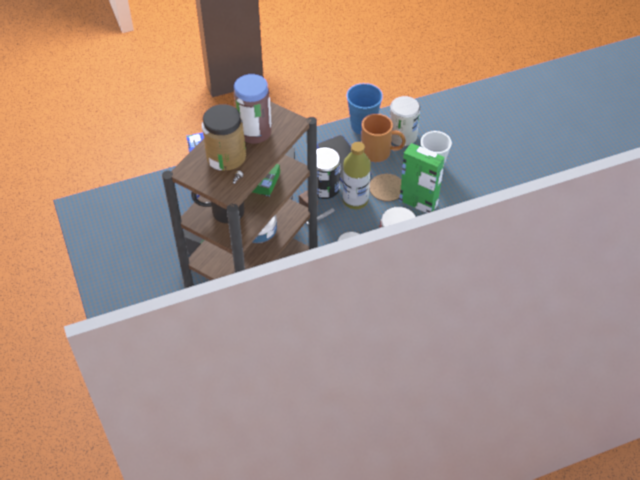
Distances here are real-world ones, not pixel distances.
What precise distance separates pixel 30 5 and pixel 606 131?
8.492 feet

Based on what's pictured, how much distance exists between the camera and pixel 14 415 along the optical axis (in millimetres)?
2791

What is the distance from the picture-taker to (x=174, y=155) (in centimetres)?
343.5

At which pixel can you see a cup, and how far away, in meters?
[363,104], 2.430 meters

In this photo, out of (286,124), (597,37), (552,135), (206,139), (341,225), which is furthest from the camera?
(597,37)

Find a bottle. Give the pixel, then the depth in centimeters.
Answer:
[356,177], 217.9 centimeters

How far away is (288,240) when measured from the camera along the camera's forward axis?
79.71 inches

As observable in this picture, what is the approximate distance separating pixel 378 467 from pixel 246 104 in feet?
3.056

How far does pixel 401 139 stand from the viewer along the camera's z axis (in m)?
2.376

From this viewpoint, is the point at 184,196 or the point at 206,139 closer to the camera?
the point at 206,139

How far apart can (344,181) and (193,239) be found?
1.248 feet

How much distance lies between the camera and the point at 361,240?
1468mm

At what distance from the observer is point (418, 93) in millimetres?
3633

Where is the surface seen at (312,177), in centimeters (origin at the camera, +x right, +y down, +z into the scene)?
(-1.6, -13.1, 197.0)

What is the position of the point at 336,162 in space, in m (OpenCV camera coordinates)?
(0.039, -0.183, 2.216)

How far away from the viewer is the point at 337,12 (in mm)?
3933

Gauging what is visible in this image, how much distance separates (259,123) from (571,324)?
0.781 m

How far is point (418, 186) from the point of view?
2.210 metres

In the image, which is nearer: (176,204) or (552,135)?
(176,204)
